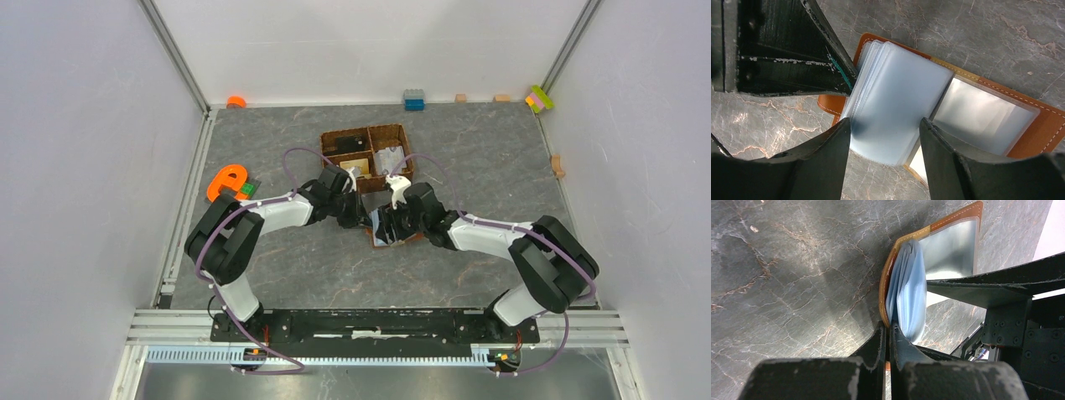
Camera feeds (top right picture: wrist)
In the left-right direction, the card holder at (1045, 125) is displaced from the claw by 0.11 m right.
